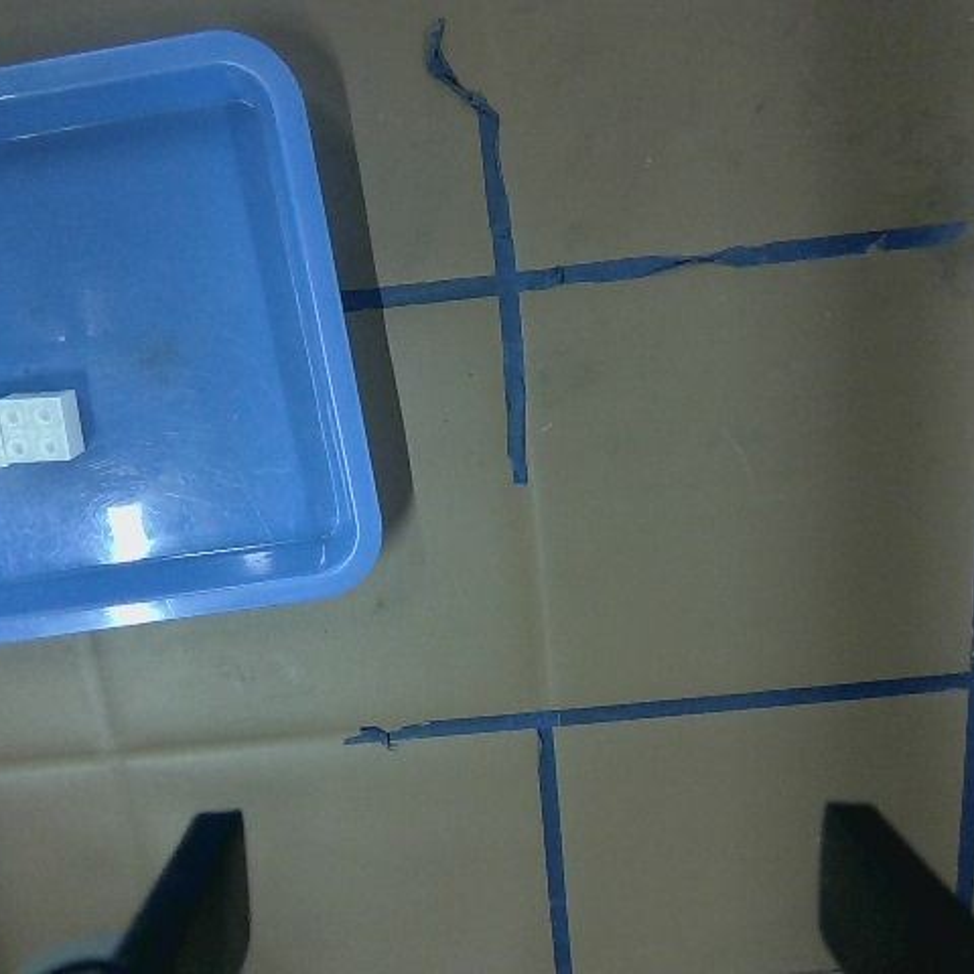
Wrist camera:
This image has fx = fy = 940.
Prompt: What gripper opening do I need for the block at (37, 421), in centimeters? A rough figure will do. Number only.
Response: 4

